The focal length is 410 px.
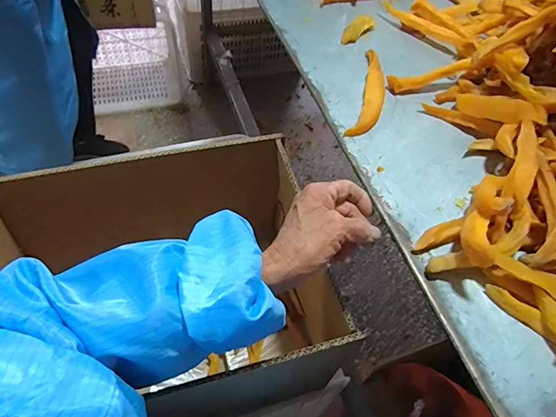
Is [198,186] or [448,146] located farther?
[198,186]

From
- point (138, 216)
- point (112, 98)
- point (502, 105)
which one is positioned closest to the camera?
point (502, 105)

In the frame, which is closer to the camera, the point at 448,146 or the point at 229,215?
the point at 229,215

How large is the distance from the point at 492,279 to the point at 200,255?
0.827ft

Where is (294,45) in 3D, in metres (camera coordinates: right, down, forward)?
(0.023, -0.221, 0.558)

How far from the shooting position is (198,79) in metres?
1.609

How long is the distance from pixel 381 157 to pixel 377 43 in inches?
8.98

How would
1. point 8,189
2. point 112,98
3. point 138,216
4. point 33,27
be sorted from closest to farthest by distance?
point 8,189 → point 138,216 → point 33,27 → point 112,98

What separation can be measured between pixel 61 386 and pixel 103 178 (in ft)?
1.145

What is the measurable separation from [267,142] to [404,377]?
0.502 meters

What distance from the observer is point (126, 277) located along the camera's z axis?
340 millimetres

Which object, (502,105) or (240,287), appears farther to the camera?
(502,105)

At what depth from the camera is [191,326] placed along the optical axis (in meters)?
0.308

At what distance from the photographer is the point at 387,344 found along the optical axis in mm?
1073

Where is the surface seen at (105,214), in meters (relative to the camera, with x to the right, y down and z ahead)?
(-0.234, 0.008, 0.560)

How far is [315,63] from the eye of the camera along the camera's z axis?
1.764ft

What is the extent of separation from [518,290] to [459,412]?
1.923ft

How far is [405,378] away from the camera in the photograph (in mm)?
755

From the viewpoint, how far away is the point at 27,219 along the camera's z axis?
517mm

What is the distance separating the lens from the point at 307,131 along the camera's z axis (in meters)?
1.525

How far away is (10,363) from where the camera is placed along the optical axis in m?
0.249

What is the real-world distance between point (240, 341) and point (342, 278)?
0.877 metres

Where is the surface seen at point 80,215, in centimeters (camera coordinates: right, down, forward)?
(-26.1, 0.9, 54.5)
